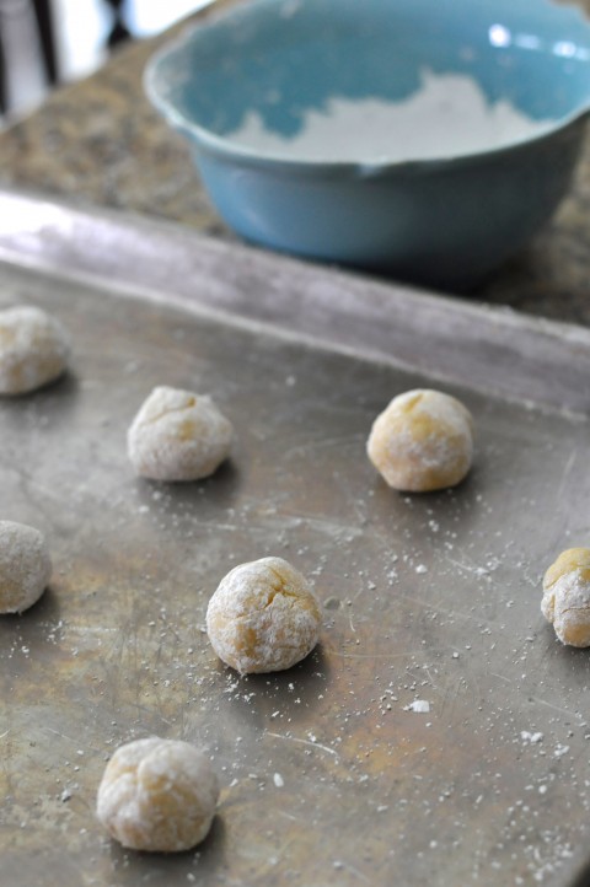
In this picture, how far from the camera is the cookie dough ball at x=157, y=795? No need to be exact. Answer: 50 centimetres.
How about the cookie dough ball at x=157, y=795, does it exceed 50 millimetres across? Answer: No.
